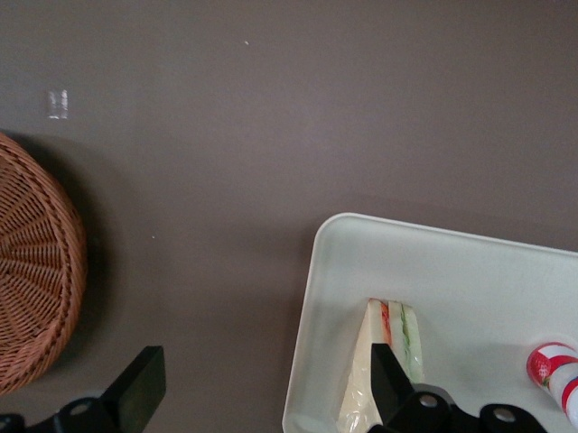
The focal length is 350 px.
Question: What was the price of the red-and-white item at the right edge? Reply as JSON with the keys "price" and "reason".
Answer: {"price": null, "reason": "can't tell the price from the photo"}

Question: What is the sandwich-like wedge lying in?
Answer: A white tray

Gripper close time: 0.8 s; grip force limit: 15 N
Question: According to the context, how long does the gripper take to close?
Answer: The gripper takes 0.8 s to close.

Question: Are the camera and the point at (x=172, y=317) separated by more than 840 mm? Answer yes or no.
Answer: No.

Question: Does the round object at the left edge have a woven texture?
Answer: Yes, it does

